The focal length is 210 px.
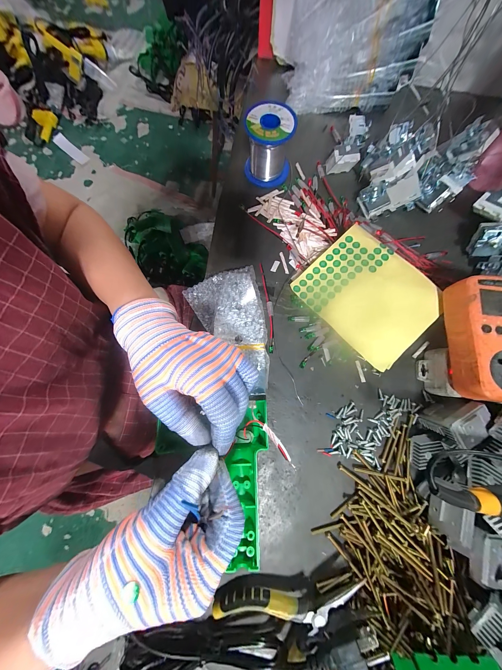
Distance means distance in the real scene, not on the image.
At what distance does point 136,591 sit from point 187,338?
15.7 cm

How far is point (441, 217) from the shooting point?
12.28 inches

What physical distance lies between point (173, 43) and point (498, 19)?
2130 mm

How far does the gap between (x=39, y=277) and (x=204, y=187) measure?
1.398 m

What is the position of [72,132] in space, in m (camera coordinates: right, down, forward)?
(-1.146, -1.301, 1.366)

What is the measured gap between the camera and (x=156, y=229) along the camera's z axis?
841 millimetres

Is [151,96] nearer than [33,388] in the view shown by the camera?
No

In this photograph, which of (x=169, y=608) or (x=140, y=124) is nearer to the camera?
(x=169, y=608)

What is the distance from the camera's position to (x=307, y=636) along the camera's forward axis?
0.668 ft

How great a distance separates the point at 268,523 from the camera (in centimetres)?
23.6

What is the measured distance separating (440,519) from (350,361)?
0.173 metres

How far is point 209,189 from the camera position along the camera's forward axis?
127.9 cm

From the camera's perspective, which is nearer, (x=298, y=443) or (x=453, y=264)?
(x=298, y=443)

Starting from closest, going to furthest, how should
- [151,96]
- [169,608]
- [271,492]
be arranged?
1. [169,608]
2. [271,492]
3. [151,96]

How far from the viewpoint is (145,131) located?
132.2cm

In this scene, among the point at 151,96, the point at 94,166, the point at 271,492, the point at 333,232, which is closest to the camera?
the point at 271,492

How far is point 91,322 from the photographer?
9.06 inches

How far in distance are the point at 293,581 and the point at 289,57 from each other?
0.726 meters

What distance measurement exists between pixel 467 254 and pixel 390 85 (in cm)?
27.5

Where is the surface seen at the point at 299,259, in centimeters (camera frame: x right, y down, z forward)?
(6.6, -10.2, 28.8)

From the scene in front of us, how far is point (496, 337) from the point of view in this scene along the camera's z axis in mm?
212

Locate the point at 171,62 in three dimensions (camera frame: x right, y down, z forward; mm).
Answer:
(-539, -1837, 1437)

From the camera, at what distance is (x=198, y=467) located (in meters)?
0.159
